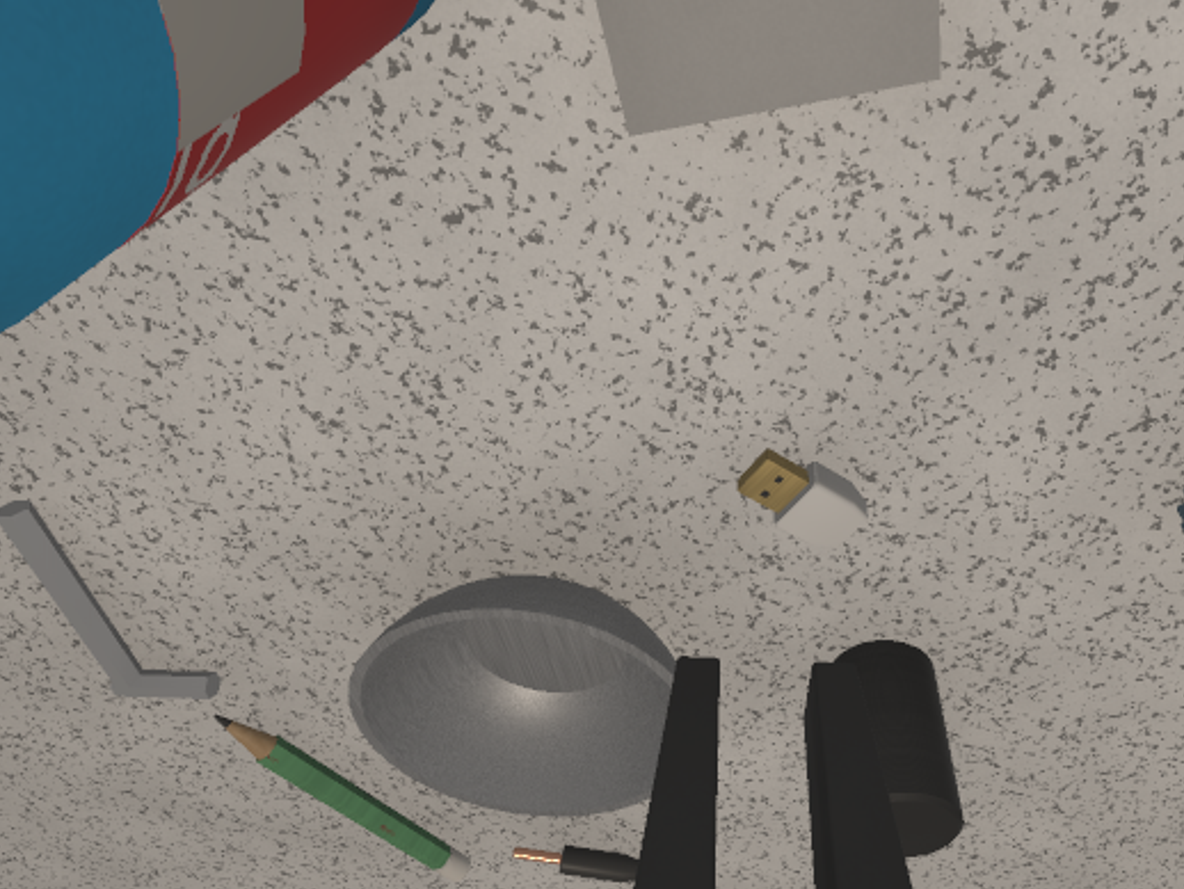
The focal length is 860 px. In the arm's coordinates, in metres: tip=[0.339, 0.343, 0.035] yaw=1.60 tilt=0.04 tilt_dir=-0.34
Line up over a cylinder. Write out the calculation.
Cylinder: at (910, 741)
Where the gripper would land: (761, 443)
Error right in the image ≈ 0.041 m
Error up in the image ≈ -0.065 m
Image right, in the arm's axes = (cos(yaw), sin(yaw)) = (cos(1.60), sin(1.60)) = (-0.029, 1.000)
Image up, in the arm's axes = (-sin(yaw), cos(yaw)) = (-1.000, -0.029)
Move = error right * image right + error up * image up = 0.041 * (-0.029, 1.000) + (-0.065) * (-1.000, -0.029) = (0.064, 0.043) m
Target = tip + move = (0.339, 0.343) + (0.064, 0.043) = (0.403, 0.386) m
Length of the move = sqrt(0.064^2 + 0.043^2) = 0.077 m
Lined up already (within 0.02 m)? 0.077 >= 0.02, so no
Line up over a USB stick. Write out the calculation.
USB stick: at (805, 499)
Where the gripper would land: (761, 443)
Error right in the image ≈ 0.011 m
Error up in the image ≈ -0.007 m
Image right, in the arm's axes = (cos(yaw), sin(yaw)) = (cos(1.60), sin(1.60)) = (-0.029, 1.000)
Image up, in the arm's axes = (-sin(yaw), cos(yaw)) = (-1.000, -0.029)
Move = error right * image right + error up * image up = 0.011 * (-0.029, 1.000) + (-0.007) * (-1.000, -0.029) = (0.007, 0.011) m
Target = tip + move = (0.339, 0.343) + (0.007, 0.011) = (0.346, 0.354) m
Length of the move = sqrt(0.007^2 + 0.011^2) = 0.013 m
Lined up already (within 0.02 m)? 0.013 < 0.02, so yes
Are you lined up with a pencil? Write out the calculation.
Pencil: at (348, 801)
Where the gripper would land: (761, 443)
Error right in the image ≈ -0.132 m
Error up in the image ≈ -0.155 m
Image right, in the arm's axes = (cos(yaw), sin(yaw)) = (cos(1.60), sin(1.60)) = (-0.029, 1.000)
Image up, in the arm's axes = (-sin(yaw), cos(yaw)) = (-1.000, -0.029)
Move = error right * image right + error up * image up = -0.132 * (-0.029, 1.000) + (-0.155) * (-1.000, -0.029) = (0.159, -0.128) m
Target = tip + move = (0.339, 0.343) + (0.159, -0.128) = (0.498, 0.215) m
Length of the move = sqrt(0.159^2 + (-0.128)^2) = 0.204 m
Lined up (within 0.02 m)? 0.204 >= 0.02, so no
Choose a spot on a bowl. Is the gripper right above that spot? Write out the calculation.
Bowl: at (520, 698)
Where the gripper would land: (761, 443)
Error right in the image ≈ -0.066 m
Error up in the image ≈ -0.094 m
Image right, in the arm's axes = (cos(yaw), sin(yaw)) = (cos(1.60), sin(1.60)) = (-0.029, 1.000)
Image up, in the arm's axes = (-sin(yaw), cos(yaw)) = (-1.000, -0.029)
Move = error right * image right + error up * image up = -0.066 * (-0.029, 1.000) + (-0.094) * (-1.000, -0.029) = (0.096, -0.063) m
Target = tip + move = (0.339, 0.343) + (0.096, -0.063) = (0.435, 0.280) m
Length of the move = sqrt(0.096^2 + (-0.063)^2) = 0.115 m
Lined up (within 0.02 m)? 0.115 >= 0.02, so no
